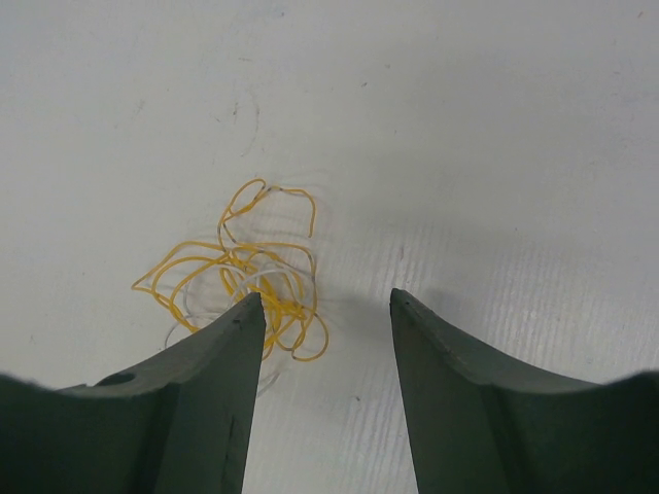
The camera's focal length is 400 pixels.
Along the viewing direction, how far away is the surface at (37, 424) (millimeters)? 40
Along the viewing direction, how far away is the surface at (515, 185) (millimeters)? 204
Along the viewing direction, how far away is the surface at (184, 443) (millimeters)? 69
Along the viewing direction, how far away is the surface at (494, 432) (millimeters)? 57
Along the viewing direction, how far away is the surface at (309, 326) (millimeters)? 229
